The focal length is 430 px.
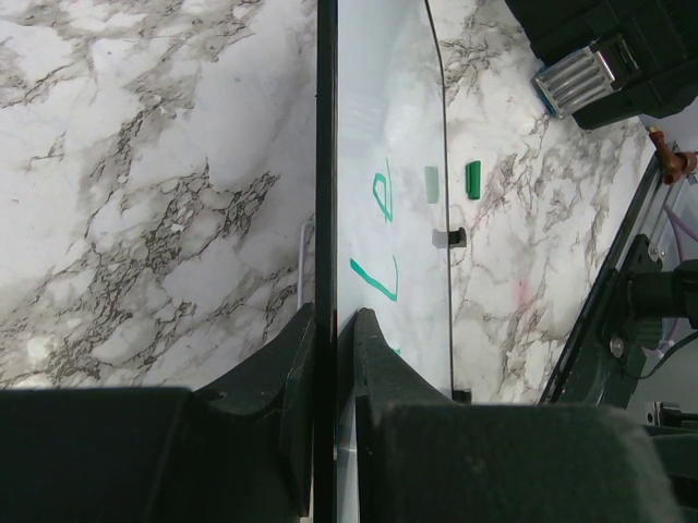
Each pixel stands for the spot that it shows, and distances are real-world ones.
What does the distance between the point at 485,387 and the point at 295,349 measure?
1.276 ft

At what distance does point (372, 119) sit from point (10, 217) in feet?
0.76

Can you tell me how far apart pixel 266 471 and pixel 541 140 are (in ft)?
1.87

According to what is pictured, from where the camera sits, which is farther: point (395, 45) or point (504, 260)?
point (504, 260)

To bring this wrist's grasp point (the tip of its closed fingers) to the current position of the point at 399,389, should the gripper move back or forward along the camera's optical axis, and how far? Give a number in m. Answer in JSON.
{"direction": "back", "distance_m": 0.070}

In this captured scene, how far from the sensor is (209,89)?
0.33 m

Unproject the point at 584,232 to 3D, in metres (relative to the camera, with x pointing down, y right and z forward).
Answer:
(-0.045, 0.310, 0.565)

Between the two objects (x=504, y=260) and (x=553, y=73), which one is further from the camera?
(x=553, y=73)

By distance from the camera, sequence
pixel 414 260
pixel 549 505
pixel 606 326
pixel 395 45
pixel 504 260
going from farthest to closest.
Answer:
pixel 606 326
pixel 504 260
pixel 414 260
pixel 395 45
pixel 549 505

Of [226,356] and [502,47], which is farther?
[502,47]

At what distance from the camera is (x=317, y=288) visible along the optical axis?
0.416 feet

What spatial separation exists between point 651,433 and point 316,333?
0.707ft

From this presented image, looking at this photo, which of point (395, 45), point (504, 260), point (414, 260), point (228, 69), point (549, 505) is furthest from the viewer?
point (504, 260)

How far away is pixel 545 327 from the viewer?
0.50 metres

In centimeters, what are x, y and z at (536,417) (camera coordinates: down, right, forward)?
(1.2, 1.5, 3.3)

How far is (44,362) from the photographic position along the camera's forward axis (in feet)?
0.84

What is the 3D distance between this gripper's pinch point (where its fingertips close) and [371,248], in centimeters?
3.4

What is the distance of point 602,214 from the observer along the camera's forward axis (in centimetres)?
59.3

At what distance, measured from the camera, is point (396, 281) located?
0.21 meters

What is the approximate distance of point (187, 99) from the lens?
0.32m

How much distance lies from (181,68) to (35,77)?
92 millimetres

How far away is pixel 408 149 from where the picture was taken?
24.6 cm

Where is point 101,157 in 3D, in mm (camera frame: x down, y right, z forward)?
(-73, -168, 284)

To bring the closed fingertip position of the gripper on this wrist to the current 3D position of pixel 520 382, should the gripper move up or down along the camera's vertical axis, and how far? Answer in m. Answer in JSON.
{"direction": "down", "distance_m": 0.111}

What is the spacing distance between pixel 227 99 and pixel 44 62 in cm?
11.7

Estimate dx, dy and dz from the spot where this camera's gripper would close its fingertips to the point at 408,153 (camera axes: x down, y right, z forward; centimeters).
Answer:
(-8.4, 3.9, 9.7)

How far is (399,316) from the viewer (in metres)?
0.21
